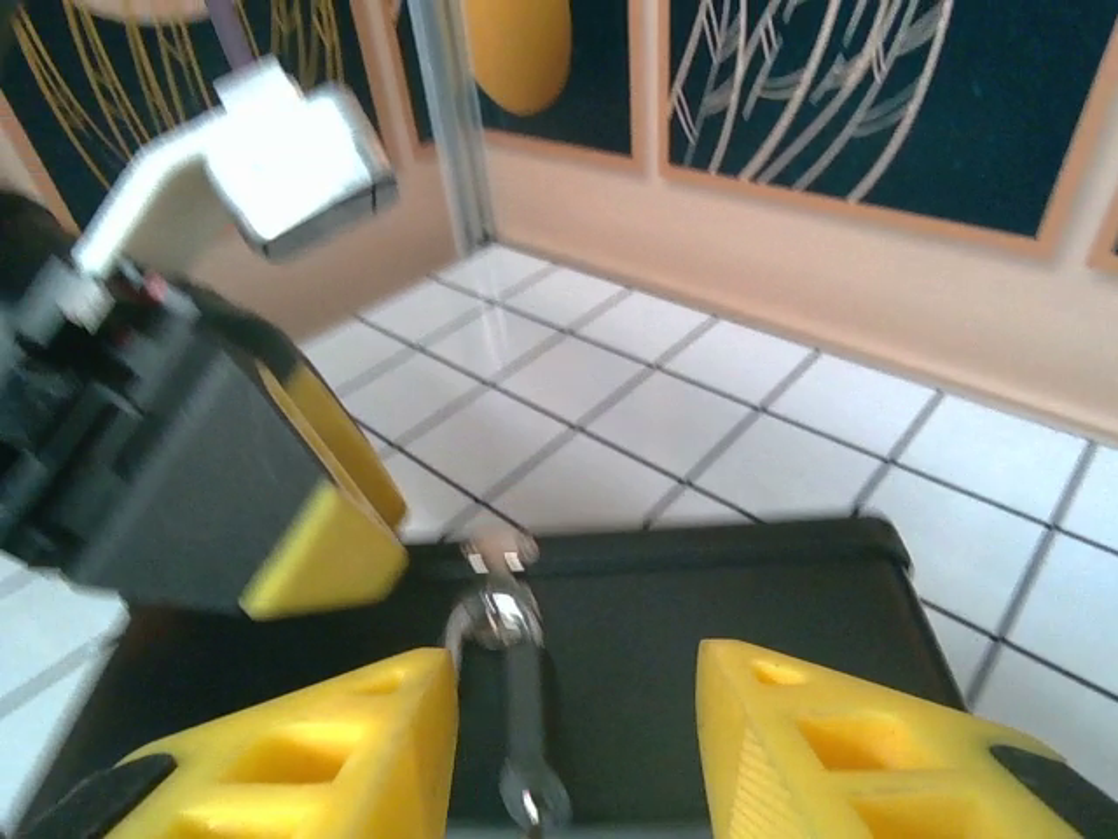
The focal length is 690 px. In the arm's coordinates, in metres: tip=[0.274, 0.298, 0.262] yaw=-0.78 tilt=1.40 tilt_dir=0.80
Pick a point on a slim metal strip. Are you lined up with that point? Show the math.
Slim metal strip: at (510, 684)
Going straight down, the gripper lands: below the image
Error right in the image ≈ -0.021 m
Error up in the image ≈ 0.045 m
Image right, in the arm's axes = (cos(yaw), sin(yaw)) = (cos(-0.78), sin(-0.78)) = (0.711, -0.703)
Image up, in the arm's axes = (-sin(yaw), cos(yaw)) = (0.703, 0.711)
Move = error right × image right + error up × image up = -0.021 × (0.711, -0.703) + 0.045 × (0.703, 0.711) = (0.017, 0.047) m
New position = tip + move = (0.274, 0.298) + (0.017, 0.047) = (0.291, 0.345) m
Length of the move = √(0.017² + 0.047²) = 0.050 m
Lined up (within 0.02 m)? 0.050 ≥ 0.02, so no
